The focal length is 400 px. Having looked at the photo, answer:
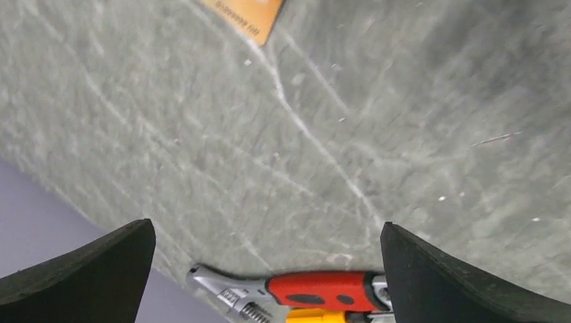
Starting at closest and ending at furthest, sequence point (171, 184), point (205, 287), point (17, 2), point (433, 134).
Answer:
point (433, 134) < point (17, 2) < point (171, 184) < point (205, 287)

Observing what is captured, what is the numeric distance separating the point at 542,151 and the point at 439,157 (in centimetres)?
4.3

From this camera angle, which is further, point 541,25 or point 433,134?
point 433,134

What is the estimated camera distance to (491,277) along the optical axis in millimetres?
90

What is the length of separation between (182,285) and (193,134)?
0.269m

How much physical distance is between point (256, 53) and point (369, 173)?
0.090m

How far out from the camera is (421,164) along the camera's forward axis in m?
0.205

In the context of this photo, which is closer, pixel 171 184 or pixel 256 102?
pixel 256 102

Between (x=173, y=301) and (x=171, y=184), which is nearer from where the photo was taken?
(x=171, y=184)

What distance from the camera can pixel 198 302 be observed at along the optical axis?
0.506m

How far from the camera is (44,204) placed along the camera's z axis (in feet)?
1.612

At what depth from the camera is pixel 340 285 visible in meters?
0.289

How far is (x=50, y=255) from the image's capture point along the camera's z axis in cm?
46.4

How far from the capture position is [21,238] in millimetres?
462

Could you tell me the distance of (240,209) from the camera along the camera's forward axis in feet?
1.016

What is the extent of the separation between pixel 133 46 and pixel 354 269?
213mm

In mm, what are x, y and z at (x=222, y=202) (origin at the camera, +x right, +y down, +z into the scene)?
(-49, 33, 313)

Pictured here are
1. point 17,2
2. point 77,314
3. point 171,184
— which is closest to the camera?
point 77,314

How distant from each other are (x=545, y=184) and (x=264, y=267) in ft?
0.769

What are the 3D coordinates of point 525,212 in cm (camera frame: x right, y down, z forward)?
(11.8, 2.5, 19.5)

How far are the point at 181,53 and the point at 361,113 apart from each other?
110 mm

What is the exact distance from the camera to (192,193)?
326 millimetres

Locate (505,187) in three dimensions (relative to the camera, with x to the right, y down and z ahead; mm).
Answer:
(106, 13, 191)
